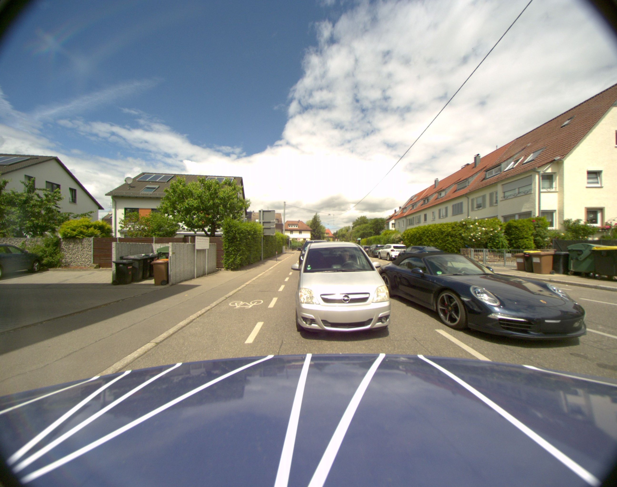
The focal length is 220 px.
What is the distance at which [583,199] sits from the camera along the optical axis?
16.2m

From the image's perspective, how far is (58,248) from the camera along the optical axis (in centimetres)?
1281

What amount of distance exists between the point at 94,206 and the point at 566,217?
158 feet

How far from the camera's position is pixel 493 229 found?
52.0 ft

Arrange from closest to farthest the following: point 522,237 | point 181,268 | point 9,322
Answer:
point 9,322 → point 181,268 → point 522,237

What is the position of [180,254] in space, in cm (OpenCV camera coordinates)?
(-529, 34, 890)

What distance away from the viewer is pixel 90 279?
33.9 feet

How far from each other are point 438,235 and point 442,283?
17327 mm

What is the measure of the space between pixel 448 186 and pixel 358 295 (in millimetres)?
37699

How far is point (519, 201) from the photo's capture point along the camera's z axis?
59.8ft

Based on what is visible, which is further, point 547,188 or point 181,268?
point 547,188

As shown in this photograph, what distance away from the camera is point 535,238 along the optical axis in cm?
1592

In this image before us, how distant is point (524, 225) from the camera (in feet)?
51.2

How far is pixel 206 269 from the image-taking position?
35.7 ft

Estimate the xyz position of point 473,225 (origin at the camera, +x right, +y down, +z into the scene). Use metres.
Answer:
(12.37, -1.52, 16.40)

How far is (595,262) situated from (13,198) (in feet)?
105

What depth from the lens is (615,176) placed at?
16069mm

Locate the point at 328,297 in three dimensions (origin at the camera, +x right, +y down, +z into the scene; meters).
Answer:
(0.30, 0.82, 3.47)

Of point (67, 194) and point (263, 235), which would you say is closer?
point (263, 235)

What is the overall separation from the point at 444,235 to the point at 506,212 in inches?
265

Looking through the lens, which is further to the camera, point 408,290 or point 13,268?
point 13,268

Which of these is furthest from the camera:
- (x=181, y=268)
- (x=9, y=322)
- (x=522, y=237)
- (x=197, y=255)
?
(x=522, y=237)

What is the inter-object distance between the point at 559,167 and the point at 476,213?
9211 millimetres
